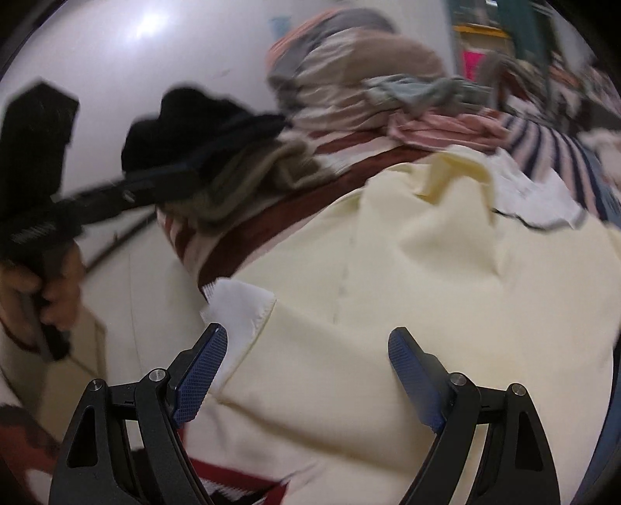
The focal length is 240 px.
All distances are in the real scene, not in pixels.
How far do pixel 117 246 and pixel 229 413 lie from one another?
2.199 metres

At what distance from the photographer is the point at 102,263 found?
60.31 inches

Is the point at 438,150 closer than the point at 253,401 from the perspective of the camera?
No

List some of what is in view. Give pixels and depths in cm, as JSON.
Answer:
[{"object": "cream dress", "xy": [427, 272], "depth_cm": 18.0}]

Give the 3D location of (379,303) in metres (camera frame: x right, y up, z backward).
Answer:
(0.055, -0.029, -0.170)

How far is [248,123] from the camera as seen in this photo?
0.289 meters

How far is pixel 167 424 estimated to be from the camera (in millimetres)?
48

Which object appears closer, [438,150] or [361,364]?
[361,364]

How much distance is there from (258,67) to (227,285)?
2.492 m

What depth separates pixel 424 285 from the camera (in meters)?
0.171

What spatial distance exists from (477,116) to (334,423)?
0.550m

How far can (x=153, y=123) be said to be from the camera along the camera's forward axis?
0.230 m

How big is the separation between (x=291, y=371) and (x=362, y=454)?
7.9 cm

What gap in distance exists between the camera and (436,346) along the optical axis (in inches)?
5.26

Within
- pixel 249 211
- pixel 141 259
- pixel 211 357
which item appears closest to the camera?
pixel 211 357

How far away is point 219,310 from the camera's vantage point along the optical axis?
0.224 meters

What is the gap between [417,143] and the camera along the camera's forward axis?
39.8 centimetres

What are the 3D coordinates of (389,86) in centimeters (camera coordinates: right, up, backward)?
(19.9, 41.9, -42.2)
